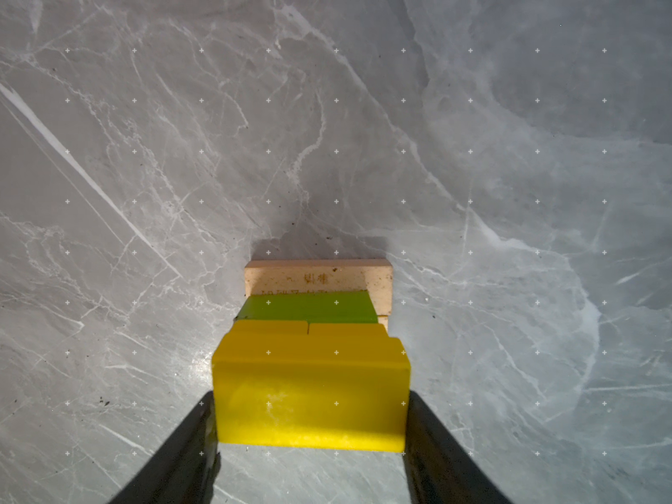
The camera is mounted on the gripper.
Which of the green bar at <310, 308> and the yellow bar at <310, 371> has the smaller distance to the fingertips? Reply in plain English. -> Of the green bar at <310, 308> and the yellow bar at <310, 371>, the fingers are closer to the yellow bar.
